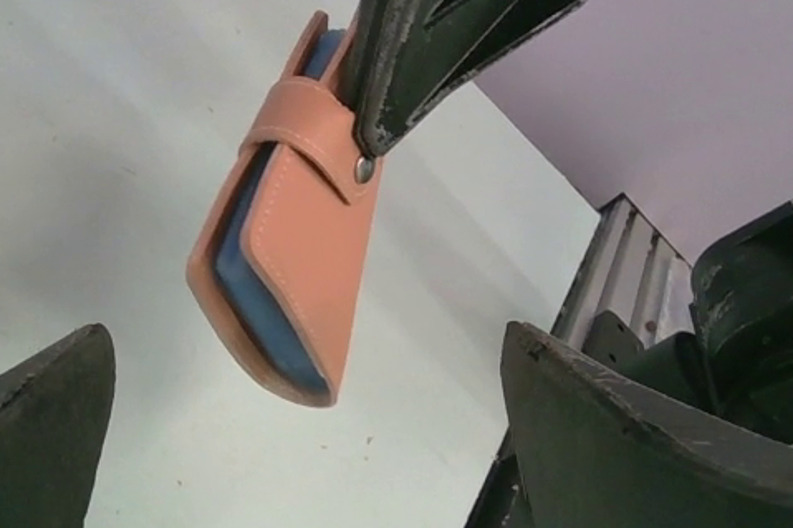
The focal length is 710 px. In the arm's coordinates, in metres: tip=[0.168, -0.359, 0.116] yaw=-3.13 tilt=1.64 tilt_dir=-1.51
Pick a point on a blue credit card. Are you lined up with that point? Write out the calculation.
Blue credit card: pixel (272, 307)
Going straight down, the gripper lands at: (102, 526)
Offset right in the image ~ 0.002 m
Offset up in the image ~ 0.024 m
Image right, in the arm's axes = (cos(yaw), sin(yaw)) = (cos(-3.13), sin(-3.13)) = (-1.000, -0.012)
Image up, in the arm's axes = (-sin(yaw), cos(yaw)) = (0.012, -1.000)
Move = offset right * image right + offset up * image up = 0.002 * (-1.000, -0.012) + 0.024 * (0.012, -1.000) = (-0.002, -0.024) m
New position = tip + move = (0.168, -0.359) + (-0.002, -0.024) = (0.166, -0.383) m
Distance to move = sqrt((-0.002)**2 + (-0.024)**2) = 0.024 m
Lined up (within 0.02 m)? 0.024 >= 0.02, so no
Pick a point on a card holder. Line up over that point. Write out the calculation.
Card holder: pixel (313, 212)
Going straight down, the gripper lands at: (102, 526)
Offset right in the image ~ 0.005 m
Offset up in the image ~ 0.047 m
Image right, in the arm's axes = (cos(yaw), sin(yaw)) = (cos(-3.13), sin(-3.13)) = (-1.000, -0.012)
Image up, in the arm's axes = (-sin(yaw), cos(yaw)) = (0.012, -1.000)
Move = offset right * image right + offset up * image up = 0.005 * (-1.000, -0.012) + 0.047 * (0.012, -1.000) = (-0.004, -0.047) m
New position = tip + move = (0.168, -0.359) + (-0.004, -0.047) = (0.164, -0.406) m
Distance to move = sqrt((-0.004)**2 + (-0.047)**2) = 0.047 m
Lined up to begin with (within 0.02 m)? 0.047 >= 0.02, so no
